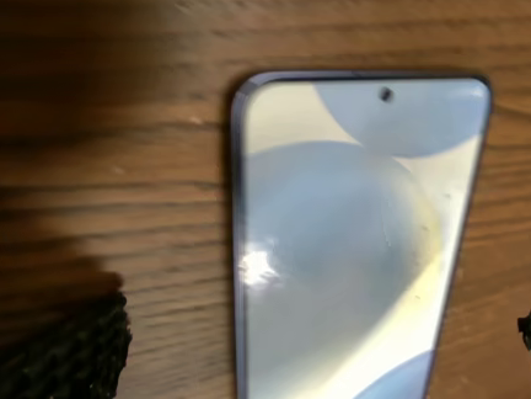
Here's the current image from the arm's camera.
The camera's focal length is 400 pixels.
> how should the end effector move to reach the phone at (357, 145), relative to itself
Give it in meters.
Right 0.012 metres, then up 0.035 metres, then forward 0.023 metres.
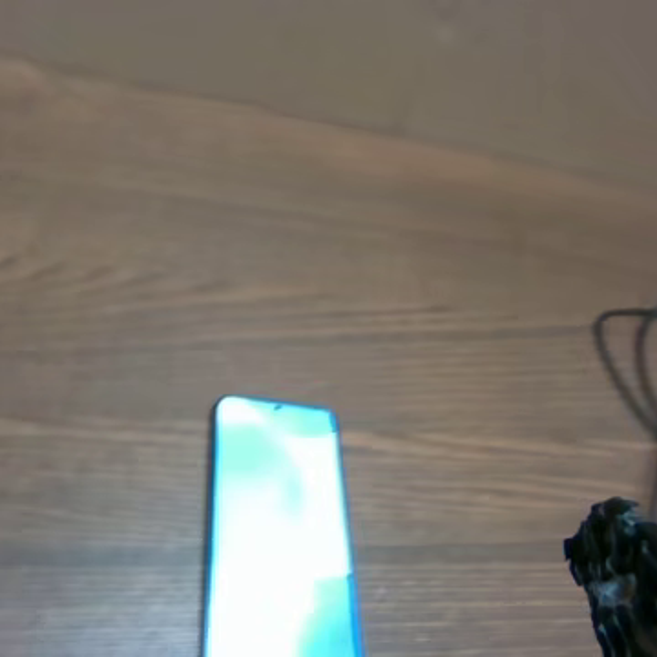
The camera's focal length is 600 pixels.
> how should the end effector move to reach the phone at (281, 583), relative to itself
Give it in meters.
Right 0.013 metres, then down 0.170 metres, then forward 0.138 metres.
